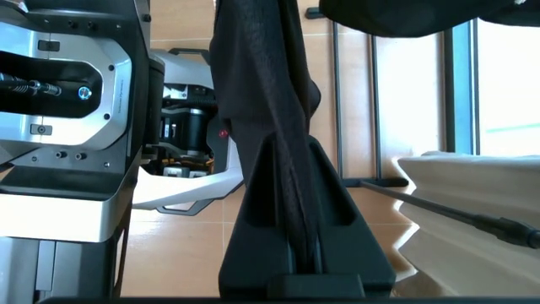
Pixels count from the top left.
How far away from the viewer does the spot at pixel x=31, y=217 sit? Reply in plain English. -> Close to 12.7 inches.
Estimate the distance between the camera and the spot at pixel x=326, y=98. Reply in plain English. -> 47.5 inches.
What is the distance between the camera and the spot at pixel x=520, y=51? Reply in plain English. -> 40.0 inches.
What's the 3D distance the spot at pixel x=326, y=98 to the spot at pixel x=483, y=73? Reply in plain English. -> Estimated: 24.8 inches.
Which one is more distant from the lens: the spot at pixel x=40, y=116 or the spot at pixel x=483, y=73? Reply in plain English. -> Probably the spot at pixel x=483, y=73.
